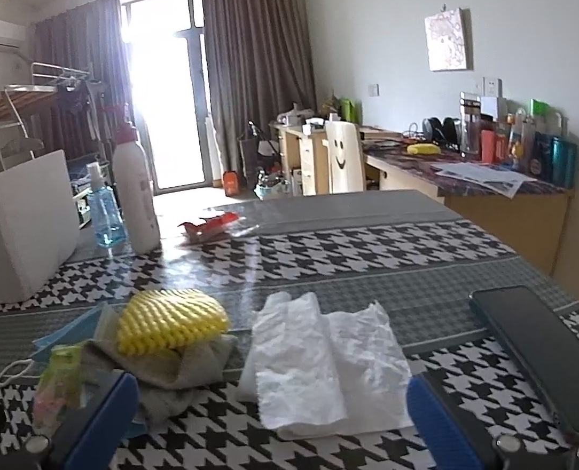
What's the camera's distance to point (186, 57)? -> 3.41 metres.
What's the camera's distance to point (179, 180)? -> 3.93 metres.
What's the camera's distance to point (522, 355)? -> 0.18 metres.
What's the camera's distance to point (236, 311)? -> 0.27 metres.
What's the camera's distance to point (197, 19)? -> 3.25 metres.
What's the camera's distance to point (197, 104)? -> 3.63 metres.
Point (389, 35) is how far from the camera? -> 1.73 metres.
